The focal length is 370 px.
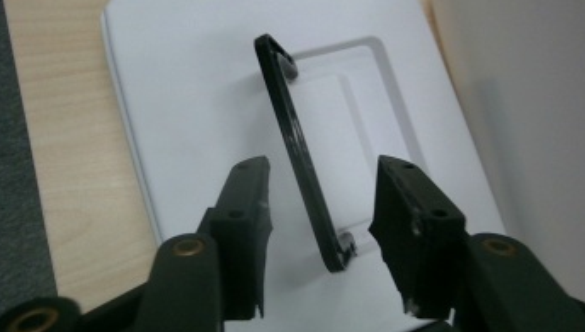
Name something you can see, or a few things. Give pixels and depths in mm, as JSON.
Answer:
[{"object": "handle", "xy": [301, 155], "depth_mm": 151}, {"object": "lid", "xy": [182, 87], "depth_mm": 183}]

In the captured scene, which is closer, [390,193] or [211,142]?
[390,193]

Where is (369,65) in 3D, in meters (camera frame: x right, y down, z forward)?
(0.043, -0.056, 0.205)

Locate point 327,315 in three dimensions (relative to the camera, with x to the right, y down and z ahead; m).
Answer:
(0.017, 0.072, 0.178)

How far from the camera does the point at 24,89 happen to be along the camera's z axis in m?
0.197

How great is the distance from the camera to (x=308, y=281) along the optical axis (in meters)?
0.179

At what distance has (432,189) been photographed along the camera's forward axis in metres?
0.086

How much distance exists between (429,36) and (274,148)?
0.112 meters

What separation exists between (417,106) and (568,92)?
6.7 cm

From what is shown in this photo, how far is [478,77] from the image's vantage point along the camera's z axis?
0.208 meters

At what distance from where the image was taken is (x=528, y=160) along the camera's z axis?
18.9 cm

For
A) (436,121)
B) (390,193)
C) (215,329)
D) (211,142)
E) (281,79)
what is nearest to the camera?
(215,329)

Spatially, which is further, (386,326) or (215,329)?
(386,326)

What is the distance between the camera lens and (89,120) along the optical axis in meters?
0.199

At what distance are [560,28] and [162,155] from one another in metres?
0.184

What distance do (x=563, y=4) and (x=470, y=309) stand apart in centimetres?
14.4

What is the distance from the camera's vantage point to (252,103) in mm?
187

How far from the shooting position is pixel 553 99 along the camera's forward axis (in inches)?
6.51
